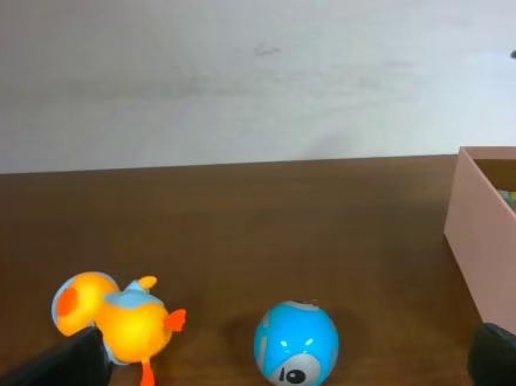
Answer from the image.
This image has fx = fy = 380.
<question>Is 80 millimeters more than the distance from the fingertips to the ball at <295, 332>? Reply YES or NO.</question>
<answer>NO.</answer>
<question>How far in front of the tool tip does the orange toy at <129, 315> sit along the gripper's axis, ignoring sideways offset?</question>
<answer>About 141 millimeters.</answer>
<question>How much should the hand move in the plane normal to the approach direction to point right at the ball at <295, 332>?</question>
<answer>Right 2 millimeters and down 105 millimeters.</answer>
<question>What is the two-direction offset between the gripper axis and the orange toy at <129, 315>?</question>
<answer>Left 117 millimeters and down 115 millimeters.</answer>
